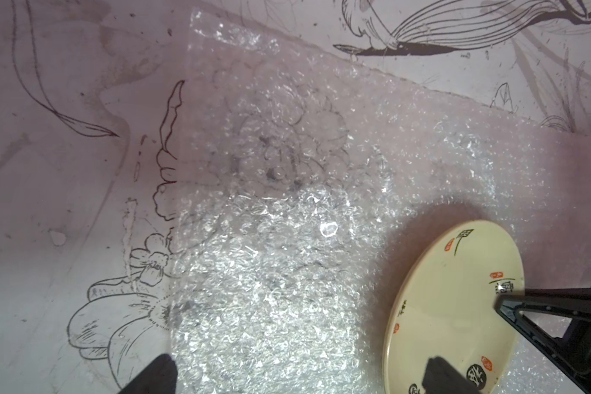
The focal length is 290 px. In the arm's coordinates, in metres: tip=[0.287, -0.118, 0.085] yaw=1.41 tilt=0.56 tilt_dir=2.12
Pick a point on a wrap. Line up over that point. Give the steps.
Wrap: pixel (283, 267)
Spot straight below the gripper: (247, 289)
Error right in the picture ≈ 0.022 m
Error up in the picture ≈ 0.009 m
Picture right, in the arm's axes = (cos(yaw), sin(yaw)) = (cos(1.41), sin(1.41)) = (0.160, 0.987)
Picture up, in the arm's axes = (-sin(yaw), cos(yaw)) = (-0.987, 0.160)
Move = error right · picture right + error up · picture up = 0.022 · (0.160, 0.987) + 0.009 · (-0.987, 0.160) = (-0.005, 0.023) m
Goal = tip + move = (0.287, -0.118) + (-0.005, 0.023) = (0.282, -0.095) m
Length of the move = √((-0.005)² + 0.023²) = 0.024 m
Already lined up (within 0.02 m)? 0.024 ≥ 0.02, so no
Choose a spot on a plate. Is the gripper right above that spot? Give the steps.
Plate: pixel (450, 313)
Spot straight below the gripper: (247, 289)
Error right in the picture ≈ 0.160 m
Error up in the picture ≈ -0.045 m
Picture right, in the arm's axes = (cos(yaw), sin(yaw)) = (cos(1.41), sin(1.41)) = (0.160, 0.987)
Picture up, in the arm's axes = (-sin(yaw), cos(yaw)) = (-0.987, 0.160)
Move = error right · picture right + error up · picture up = 0.160 · (0.160, 0.987) + (-0.045) · (-0.987, 0.160) = (0.070, 0.151) m
Goal = tip + move = (0.287, -0.118) + (0.070, 0.151) = (0.357, 0.033) m
Length of the move = √(0.070² + 0.151²) = 0.166 m
Lined up (within 0.02 m)? 0.166 ≥ 0.02, so no
